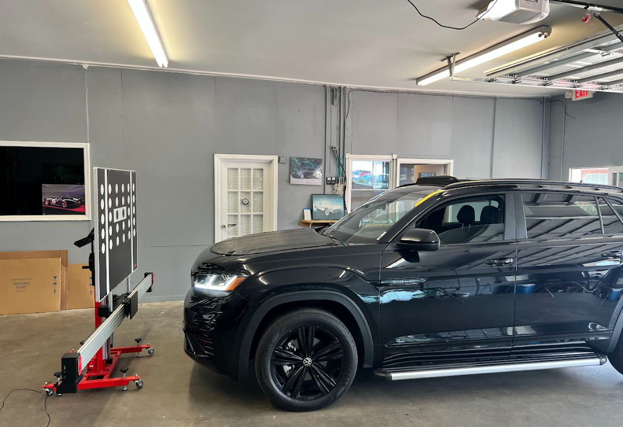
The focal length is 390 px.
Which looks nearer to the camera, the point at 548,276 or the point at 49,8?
the point at 548,276

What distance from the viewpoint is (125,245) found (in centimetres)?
359

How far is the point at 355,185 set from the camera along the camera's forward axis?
6.65 meters

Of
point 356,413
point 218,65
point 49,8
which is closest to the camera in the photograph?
point 356,413

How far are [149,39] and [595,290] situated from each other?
4.66 metres

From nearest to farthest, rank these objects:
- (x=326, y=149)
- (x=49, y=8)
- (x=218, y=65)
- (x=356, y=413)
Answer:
(x=356, y=413), (x=49, y=8), (x=218, y=65), (x=326, y=149)

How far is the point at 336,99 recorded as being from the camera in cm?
638

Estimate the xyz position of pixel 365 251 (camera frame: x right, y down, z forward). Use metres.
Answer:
(0.40, 0.28, 2.90)

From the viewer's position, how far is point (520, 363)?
3.06 metres

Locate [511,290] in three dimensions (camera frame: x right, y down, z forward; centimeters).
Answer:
(152, 58, 300)

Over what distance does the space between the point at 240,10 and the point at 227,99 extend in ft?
7.50

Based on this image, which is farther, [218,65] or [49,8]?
[218,65]

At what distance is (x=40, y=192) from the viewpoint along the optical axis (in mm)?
5309

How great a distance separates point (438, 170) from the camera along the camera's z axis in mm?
7281

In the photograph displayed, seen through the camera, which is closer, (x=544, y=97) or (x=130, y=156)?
(x=130, y=156)

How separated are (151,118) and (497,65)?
16.3ft

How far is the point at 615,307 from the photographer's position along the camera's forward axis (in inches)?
125

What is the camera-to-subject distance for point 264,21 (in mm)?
3955

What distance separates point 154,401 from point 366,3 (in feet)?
12.3

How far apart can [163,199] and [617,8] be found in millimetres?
5634

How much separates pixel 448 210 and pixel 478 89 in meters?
4.38

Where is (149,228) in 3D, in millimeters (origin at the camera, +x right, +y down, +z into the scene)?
(-2348, 218, 5730)

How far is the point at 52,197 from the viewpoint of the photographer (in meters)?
5.35
